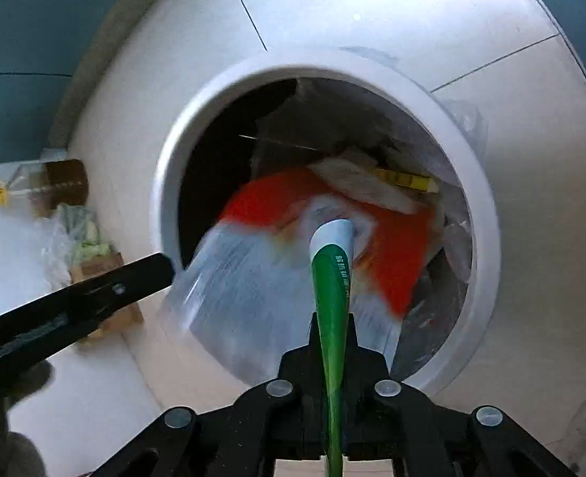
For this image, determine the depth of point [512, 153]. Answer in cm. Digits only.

30.1

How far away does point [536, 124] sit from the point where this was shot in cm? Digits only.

27.5

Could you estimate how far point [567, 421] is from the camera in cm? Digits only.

29.6

